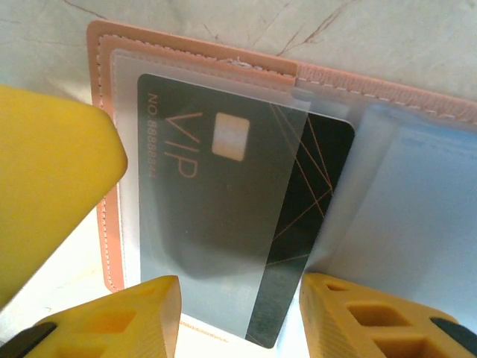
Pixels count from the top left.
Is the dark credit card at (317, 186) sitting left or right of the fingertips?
right
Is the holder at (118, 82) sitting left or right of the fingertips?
left
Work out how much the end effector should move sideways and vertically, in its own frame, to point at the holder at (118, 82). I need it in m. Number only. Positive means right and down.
(-0.04, -0.06)
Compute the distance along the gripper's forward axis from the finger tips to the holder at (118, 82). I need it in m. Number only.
0.02
